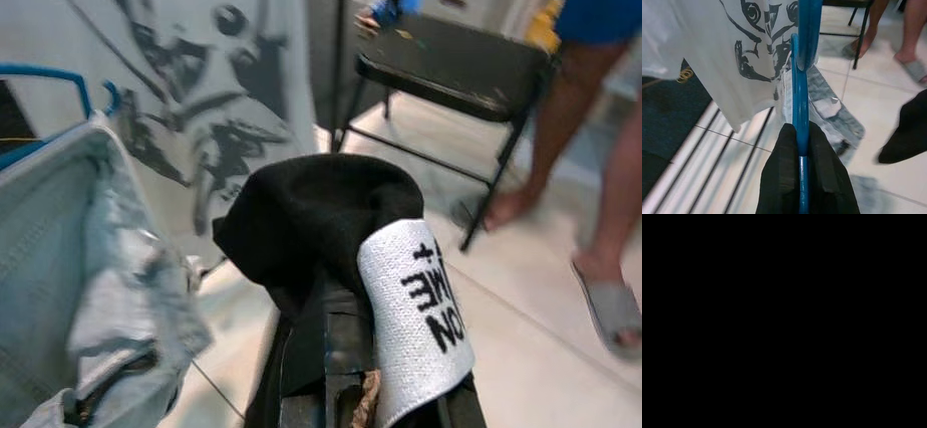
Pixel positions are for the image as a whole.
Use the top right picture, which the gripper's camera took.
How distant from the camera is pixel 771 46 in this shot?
1.450 ft

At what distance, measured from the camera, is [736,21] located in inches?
14.73

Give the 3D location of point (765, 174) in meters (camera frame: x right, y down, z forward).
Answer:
(-0.008, 0.025, 0.067)

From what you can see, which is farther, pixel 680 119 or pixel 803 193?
pixel 680 119

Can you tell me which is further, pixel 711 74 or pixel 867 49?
pixel 867 49

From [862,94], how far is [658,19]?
2.923 ft

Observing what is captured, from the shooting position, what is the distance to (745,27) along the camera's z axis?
388mm

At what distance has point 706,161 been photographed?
2.650 feet

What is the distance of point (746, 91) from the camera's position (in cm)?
55.3

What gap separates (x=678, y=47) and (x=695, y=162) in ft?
2.019

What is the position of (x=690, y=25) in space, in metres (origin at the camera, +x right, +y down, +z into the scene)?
(-0.179, -0.153, 0.342)

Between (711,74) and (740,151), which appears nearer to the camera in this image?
(711,74)

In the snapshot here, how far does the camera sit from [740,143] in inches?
33.57

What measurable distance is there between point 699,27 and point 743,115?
33.0cm

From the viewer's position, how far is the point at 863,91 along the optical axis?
95.2 cm

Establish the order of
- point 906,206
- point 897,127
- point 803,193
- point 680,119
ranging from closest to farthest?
point 803,193, point 897,127, point 906,206, point 680,119

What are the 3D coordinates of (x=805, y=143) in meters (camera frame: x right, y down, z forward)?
(0.009, 0.016, 0.082)

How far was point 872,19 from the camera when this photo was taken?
990 mm

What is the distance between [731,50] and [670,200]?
0.679 metres

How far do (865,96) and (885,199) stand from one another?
0.479 metres

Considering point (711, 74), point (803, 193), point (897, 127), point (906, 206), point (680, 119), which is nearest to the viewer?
point (803, 193)

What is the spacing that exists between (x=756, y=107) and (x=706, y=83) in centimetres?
20.5

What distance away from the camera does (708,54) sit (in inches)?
16.09
